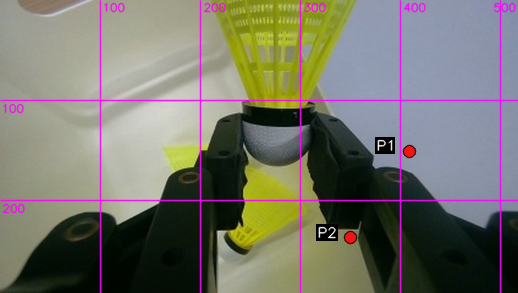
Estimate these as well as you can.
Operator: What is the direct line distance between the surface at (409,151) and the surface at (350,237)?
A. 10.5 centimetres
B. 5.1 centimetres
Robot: A
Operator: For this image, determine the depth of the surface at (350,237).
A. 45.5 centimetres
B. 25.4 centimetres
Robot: B
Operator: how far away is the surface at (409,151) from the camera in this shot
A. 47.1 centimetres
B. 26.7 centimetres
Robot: B
